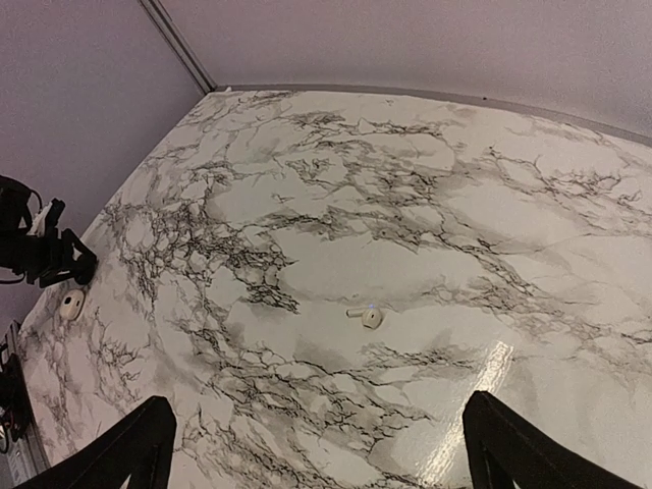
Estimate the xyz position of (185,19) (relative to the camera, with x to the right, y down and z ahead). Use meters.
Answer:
(-0.282, -0.478, 0.614)

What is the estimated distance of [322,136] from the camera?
45.9 centimetres

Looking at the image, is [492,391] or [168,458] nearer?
[168,458]

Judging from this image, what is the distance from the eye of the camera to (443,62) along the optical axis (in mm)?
399

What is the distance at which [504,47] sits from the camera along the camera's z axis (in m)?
0.33

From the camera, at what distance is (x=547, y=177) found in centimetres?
28.9

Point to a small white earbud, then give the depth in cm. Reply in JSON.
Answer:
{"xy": [365, 317], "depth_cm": 28.3}

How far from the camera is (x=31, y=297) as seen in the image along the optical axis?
1.963 feet

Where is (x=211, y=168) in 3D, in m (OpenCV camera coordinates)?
(-0.165, -0.116, 0.525)

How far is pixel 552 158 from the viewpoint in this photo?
0.979 ft

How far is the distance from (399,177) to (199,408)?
309mm

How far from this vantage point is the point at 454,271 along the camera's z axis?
0.917ft

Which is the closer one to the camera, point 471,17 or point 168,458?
point 168,458

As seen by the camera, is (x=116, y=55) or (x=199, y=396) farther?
(x=116, y=55)

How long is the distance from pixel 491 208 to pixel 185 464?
14.62 inches

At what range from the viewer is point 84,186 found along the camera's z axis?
64.1cm

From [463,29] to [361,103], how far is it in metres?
0.18

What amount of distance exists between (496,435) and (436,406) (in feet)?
0.56
